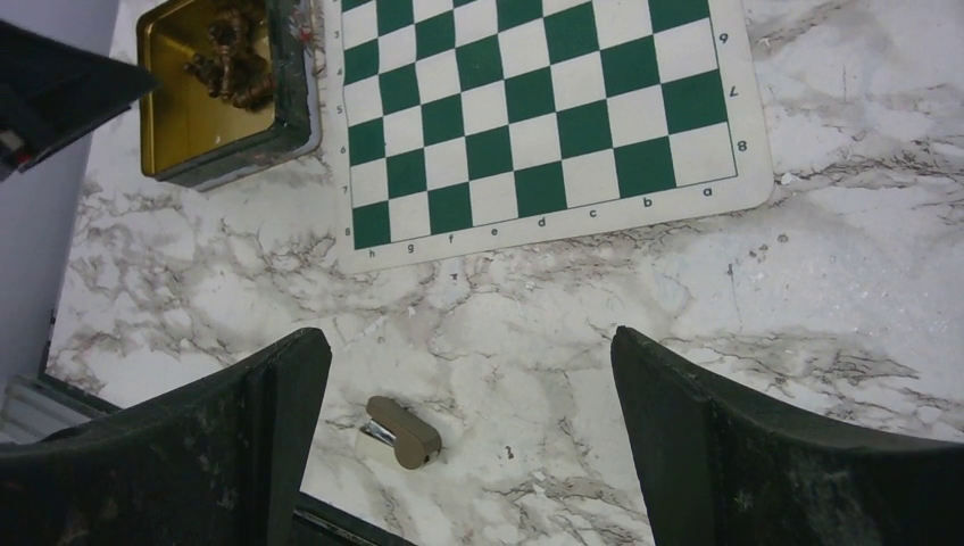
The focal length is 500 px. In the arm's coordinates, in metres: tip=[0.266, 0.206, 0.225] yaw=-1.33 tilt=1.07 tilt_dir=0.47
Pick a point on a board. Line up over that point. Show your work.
Board: pixel (540, 120)
Where the gripper would land: (597, 344)
Offset right in the image ~ -0.032 m
Offset up in the image ~ 0.166 m
Image right, in the arm's axes = (cos(yaw), sin(yaw)) = (cos(-1.33), sin(-1.33)) = (0.238, -0.971)
Image up, in the arm's axes = (-sin(yaw), cos(yaw)) = (0.971, 0.238)
Move = offset right * image right + offset up * image up = -0.032 * (0.238, -0.971) + 0.166 * (0.971, 0.238) = (0.154, 0.071) m
New position = tip + move = (0.266, 0.206) + (0.154, 0.071) = (0.420, 0.277) m
Length of the move = sqrt(0.154**2 + 0.071**2) = 0.170 m
Already lined up (within 0.02 m)? 0.170 >= 0.02, so no
